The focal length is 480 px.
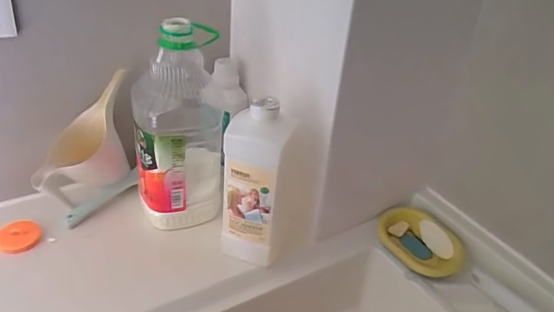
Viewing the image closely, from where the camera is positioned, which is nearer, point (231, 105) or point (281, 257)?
point (281, 257)

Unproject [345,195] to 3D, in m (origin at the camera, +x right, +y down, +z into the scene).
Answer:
(0.104, 0.060, 0.720)

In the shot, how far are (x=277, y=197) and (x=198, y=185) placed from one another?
14.6cm

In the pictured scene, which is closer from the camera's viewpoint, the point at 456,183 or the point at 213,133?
the point at 213,133

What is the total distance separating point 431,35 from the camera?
0.60 m

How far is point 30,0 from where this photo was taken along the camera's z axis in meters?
0.68

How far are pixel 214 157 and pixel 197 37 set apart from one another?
17.8 cm

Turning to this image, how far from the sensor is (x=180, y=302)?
0.61 metres

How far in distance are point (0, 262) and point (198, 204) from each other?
31.1 centimetres

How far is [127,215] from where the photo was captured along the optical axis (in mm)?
721

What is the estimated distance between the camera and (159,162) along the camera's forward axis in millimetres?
638

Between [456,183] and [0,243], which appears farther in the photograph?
[456,183]

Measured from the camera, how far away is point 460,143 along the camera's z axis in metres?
0.70

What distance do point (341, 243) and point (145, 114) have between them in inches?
13.57

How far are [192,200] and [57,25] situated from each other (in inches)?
13.76

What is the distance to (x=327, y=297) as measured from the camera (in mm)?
737

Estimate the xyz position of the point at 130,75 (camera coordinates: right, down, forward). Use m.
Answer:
(-0.207, -0.114, 0.675)

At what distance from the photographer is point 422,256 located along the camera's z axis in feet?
2.35

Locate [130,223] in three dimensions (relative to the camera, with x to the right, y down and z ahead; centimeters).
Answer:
(-22.2, 10.3, 72.7)

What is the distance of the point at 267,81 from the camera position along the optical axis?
744mm

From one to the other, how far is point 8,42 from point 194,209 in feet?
1.08
